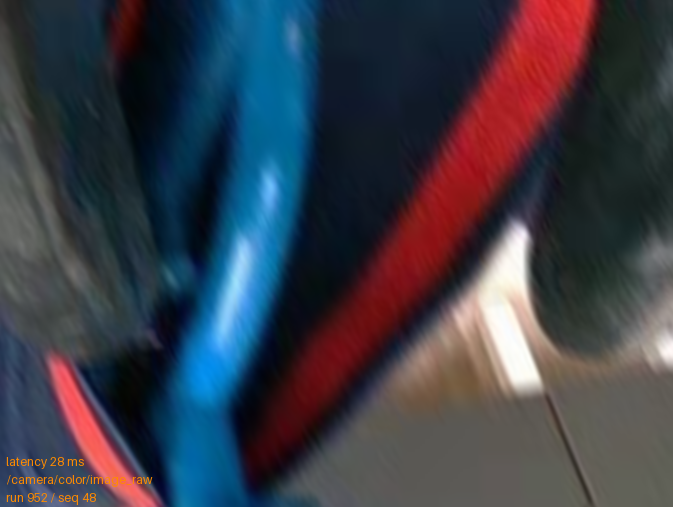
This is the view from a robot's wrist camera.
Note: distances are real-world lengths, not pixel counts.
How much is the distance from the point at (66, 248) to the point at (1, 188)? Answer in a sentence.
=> The point at (1, 188) lies at a distance from the point at (66, 248) of about 1 cm.
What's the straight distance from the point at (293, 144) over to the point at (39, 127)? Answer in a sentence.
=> From the point at (293, 144) to the point at (39, 127) it is 3 cm.
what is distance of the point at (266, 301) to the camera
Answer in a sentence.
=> The depth of the point at (266, 301) is 9 cm.
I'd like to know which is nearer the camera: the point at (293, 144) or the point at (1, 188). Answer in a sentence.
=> Between the point at (293, 144) and the point at (1, 188), the lens is nearest to the point at (1, 188).
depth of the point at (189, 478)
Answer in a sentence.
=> The photo places the point at (189, 478) at a depth of 9 cm.
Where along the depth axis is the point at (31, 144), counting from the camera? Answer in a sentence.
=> The point at (31, 144) is at a depth of 7 cm.
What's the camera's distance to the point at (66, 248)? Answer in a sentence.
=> The range from the camera to the point at (66, 248) is 8 cm.
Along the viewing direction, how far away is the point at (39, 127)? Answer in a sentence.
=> The point at (39, 127) lies at roughly 7 cm from the camera.
